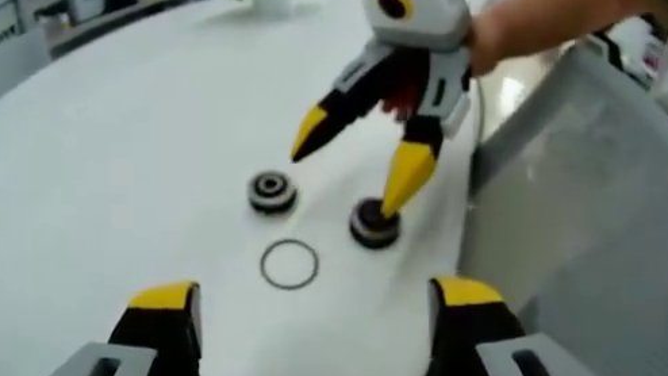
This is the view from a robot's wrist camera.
**Does a 0.7 inches opening suffice to grasp one of the wheels across its width?
A: No B: Yes**
A: No

